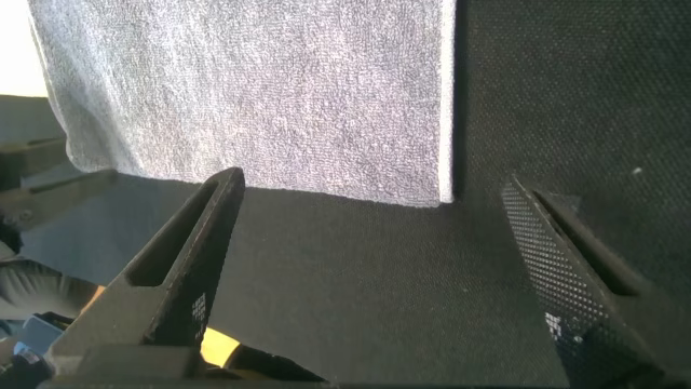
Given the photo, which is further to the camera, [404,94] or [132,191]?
[132,191]

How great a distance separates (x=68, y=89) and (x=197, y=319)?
0.992ft

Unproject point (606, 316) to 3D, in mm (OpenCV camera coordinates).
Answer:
(57, 25, 75)

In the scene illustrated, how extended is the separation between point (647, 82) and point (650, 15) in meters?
0.025

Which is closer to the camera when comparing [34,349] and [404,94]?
[404,94]

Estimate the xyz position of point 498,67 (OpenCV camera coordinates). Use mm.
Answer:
(72, -61, 162)

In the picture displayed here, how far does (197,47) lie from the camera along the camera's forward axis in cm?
22.1

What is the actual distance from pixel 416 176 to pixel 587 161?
78 millimetres

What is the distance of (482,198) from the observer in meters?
0.184

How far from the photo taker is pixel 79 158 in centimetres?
32.5

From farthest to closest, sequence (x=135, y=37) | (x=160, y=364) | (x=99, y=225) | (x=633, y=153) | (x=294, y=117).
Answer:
1. (x=99, y=225)
2. (x=135, y=37)
3. (x=294, y=117)
4. (x=633, y=153)
5. (x=160, y=364)

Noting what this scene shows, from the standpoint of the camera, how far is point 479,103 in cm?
17.0

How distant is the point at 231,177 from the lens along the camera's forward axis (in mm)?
118

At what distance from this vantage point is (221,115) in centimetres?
23.2

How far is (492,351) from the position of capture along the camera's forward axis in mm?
210

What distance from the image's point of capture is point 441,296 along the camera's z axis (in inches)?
8.40

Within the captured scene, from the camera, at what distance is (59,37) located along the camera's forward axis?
0.273 m

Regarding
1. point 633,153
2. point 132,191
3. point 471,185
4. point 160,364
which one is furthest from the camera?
point 132,191

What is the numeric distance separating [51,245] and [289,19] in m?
0.456

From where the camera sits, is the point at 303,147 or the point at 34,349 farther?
the point at 34,349

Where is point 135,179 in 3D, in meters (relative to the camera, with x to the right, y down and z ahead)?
(-0.188, -0.017, 0.316)

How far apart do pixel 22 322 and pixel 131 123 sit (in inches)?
45.44

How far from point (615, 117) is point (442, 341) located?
156 mm
